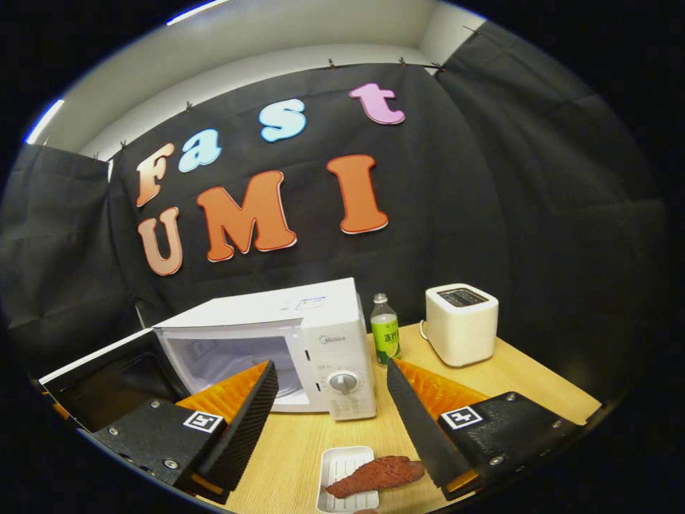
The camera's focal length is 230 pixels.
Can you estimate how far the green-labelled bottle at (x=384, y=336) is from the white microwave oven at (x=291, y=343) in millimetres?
240 mm
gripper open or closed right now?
Open, jaws apart.
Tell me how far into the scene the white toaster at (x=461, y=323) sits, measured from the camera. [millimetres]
361 mm
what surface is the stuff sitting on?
It's all on a light wood-look tabletop.
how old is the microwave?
Can't tell from the photo.
